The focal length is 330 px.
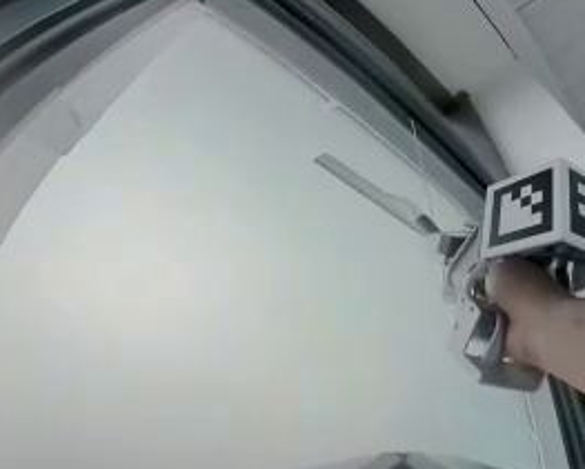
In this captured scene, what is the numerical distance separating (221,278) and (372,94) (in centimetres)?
43.1

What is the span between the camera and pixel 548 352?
6.38 inches

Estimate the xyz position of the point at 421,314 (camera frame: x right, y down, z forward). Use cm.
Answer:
(16.4, 10.3, 40.5)

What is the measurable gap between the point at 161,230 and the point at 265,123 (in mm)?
228

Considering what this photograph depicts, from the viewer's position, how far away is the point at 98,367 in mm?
193

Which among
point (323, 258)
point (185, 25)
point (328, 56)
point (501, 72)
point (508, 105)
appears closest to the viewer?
point (323, 258)

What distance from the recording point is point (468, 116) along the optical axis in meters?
1.094

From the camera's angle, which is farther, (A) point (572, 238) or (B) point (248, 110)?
(B) point (248, 110)

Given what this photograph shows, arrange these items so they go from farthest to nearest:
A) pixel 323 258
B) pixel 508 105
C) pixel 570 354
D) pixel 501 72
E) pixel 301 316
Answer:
1. pixel 501 72
2. pixel 508 105
3. pixel 323 258
4. pixel 301 316
5. pixel 570 354

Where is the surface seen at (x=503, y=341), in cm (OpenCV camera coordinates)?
(14.8, 7.4, 19.8)

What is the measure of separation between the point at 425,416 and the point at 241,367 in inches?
8.22

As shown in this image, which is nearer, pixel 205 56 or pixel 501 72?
pixel 205 56

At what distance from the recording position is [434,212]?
2.022 ft

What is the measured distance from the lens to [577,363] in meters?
0.141

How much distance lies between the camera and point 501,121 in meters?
0.977

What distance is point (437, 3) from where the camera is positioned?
1.028m

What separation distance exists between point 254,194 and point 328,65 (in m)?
0.322

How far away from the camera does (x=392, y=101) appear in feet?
1.834

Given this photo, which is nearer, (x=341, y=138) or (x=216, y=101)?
(x=216, y=101)

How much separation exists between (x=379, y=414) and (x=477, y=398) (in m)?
0.199

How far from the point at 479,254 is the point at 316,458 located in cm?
19.7

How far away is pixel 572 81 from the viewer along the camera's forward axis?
4.213 ft

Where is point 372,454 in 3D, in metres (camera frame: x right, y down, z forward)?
(0.059, 0.188, 0.244)
